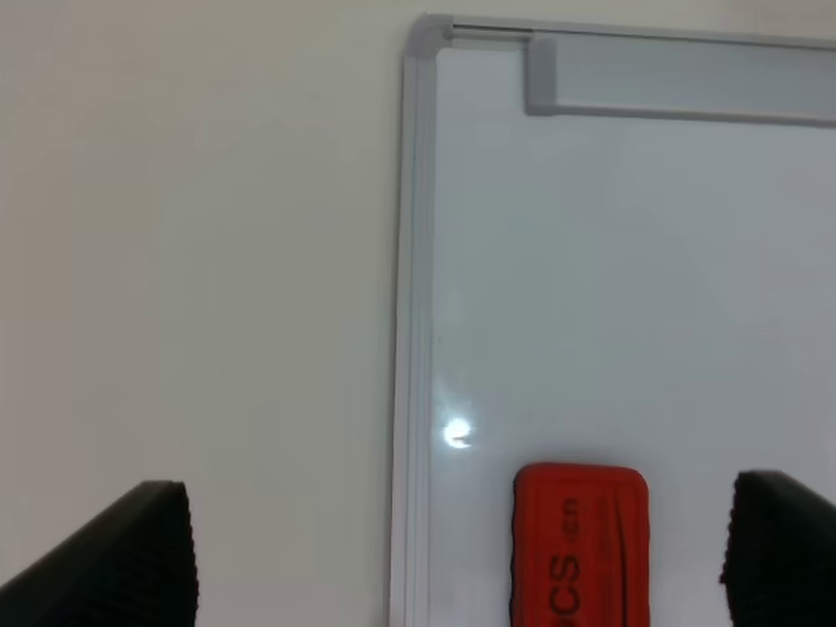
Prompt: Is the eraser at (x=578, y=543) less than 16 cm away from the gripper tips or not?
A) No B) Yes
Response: A

